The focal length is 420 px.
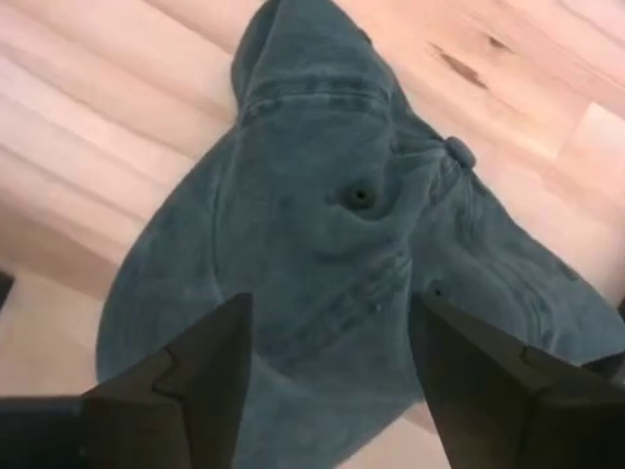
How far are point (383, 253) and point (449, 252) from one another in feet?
0.111

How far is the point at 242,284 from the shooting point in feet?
0.576

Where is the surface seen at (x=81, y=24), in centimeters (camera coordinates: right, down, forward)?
(-10.8, -9.9, 19.3)

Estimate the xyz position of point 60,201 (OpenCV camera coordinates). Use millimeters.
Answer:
(-121, -16, 197)

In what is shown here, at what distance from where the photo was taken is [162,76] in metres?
0.197

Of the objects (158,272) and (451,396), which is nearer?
(451,396)

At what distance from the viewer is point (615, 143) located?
0.218 meters

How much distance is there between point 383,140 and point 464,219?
5.2 centimetres

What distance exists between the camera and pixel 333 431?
0.185 m

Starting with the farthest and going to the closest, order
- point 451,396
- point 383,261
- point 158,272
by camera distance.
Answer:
1. point 158,272
2. point 383,261
3. point 451,396

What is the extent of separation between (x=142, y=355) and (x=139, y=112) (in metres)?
0.113

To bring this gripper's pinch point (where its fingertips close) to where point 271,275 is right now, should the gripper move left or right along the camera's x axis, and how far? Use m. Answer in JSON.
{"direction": "left", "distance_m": 0.023}

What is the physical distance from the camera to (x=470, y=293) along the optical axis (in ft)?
0.575

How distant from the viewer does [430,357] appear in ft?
0.307

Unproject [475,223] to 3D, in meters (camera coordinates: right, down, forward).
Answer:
(0.072, -0.005, 0.190)

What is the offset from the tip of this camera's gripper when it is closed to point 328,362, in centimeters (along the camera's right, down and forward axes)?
(0.1, 3.2, 6.0)

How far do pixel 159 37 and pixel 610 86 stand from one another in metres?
0.222

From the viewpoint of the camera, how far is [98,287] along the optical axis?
20.2cm

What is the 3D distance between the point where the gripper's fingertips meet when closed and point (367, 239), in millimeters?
60

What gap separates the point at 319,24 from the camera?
16.6cm

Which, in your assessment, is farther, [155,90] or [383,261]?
[155,90]

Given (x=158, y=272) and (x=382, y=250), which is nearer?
(x=382, y=250)

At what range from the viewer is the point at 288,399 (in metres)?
0.176

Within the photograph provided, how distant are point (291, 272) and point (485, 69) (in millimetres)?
140

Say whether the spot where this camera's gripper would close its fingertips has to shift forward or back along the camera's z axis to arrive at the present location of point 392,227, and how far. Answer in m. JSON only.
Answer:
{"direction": "forward", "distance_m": 0.056}

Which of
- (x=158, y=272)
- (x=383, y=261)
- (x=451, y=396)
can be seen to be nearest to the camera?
(x=451, y=396)

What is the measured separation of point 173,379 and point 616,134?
0.802 feet
